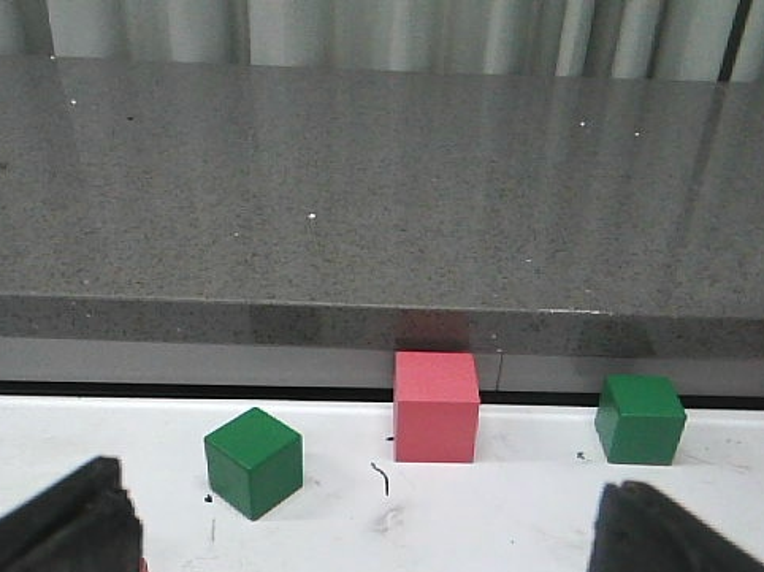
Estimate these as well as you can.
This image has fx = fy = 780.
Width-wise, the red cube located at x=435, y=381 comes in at 2 inches.
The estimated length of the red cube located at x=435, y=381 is 3 inches.
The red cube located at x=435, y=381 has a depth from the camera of 22 inches.
